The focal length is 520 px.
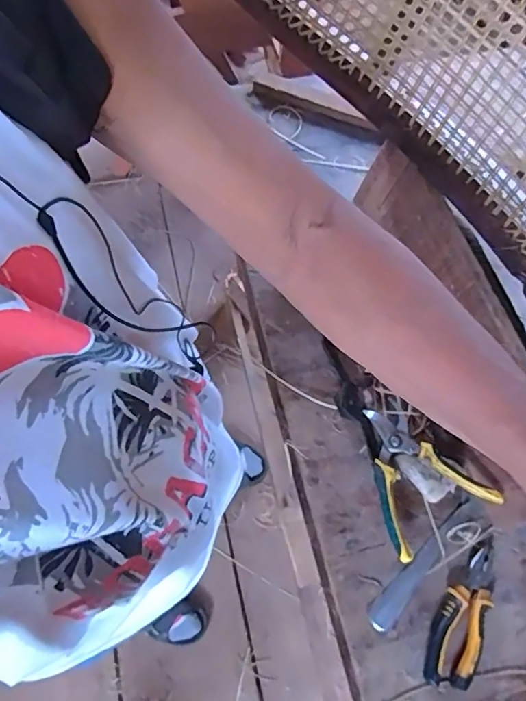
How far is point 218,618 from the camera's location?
1.222 meters

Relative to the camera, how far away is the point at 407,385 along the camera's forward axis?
1.098 feet

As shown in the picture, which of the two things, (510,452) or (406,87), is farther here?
(406,87)

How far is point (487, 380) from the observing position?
0.990 ft

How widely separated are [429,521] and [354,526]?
9.6cm

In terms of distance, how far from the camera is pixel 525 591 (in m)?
0.616

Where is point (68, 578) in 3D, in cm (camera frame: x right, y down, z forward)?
(-12.5, 14.7, 33.4)

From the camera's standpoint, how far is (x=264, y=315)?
741 millimetres

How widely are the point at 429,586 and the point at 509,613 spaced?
0.333 feet

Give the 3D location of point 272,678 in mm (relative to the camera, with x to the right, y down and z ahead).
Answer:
(21, 738, 1162)

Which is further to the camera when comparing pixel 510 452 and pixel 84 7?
pixel 510 452

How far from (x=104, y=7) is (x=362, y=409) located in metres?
0.548

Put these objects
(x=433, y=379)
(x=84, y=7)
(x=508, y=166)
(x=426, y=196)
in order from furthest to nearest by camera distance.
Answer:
(x=426, y=196)
(x=508, y=166)
(x=433, y=379)
(x=84, y=7)

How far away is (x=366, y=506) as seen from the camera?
648 mm

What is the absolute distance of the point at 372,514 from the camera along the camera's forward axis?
646mm

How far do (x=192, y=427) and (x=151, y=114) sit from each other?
0.226m

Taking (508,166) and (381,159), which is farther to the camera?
(381,159)

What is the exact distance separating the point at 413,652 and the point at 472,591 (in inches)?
3.83

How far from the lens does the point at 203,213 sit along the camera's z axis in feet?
1.035

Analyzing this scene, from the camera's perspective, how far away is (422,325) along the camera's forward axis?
31.6 cm

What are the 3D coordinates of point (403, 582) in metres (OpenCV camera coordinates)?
(0.166, 0.274, 0.610)

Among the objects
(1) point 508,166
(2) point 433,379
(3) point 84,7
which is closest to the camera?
(3) point 84,7

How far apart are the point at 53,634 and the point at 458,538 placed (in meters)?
0.474
